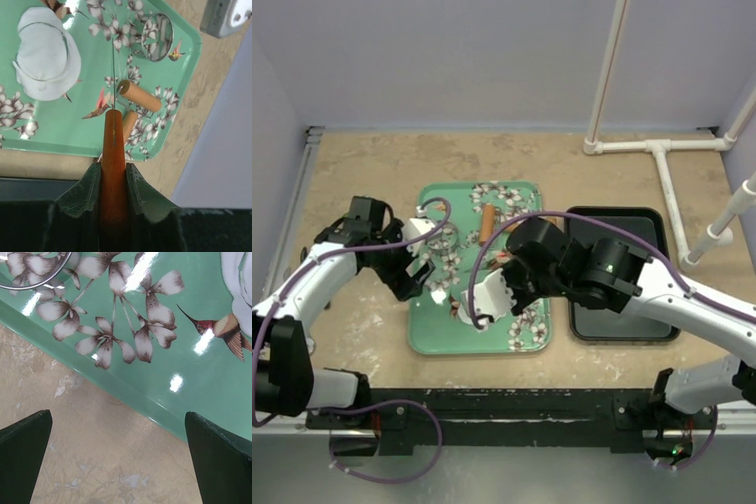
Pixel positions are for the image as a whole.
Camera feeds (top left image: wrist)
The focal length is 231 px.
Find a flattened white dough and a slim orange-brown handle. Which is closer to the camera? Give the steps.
Flattened white dough: at (48, 56), depth ~ 32.2 cm
Slim orange-brown handle: at (113, 135), depth ~ 15.3 cm
Comparison: 15.3 < 32.2
Closer to the camera: slim orange-brown handle
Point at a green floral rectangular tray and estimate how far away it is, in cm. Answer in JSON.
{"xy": [58, 124], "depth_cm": 38.1}
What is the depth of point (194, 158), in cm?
71.3
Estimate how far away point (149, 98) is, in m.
0.450
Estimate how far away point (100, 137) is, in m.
0.448
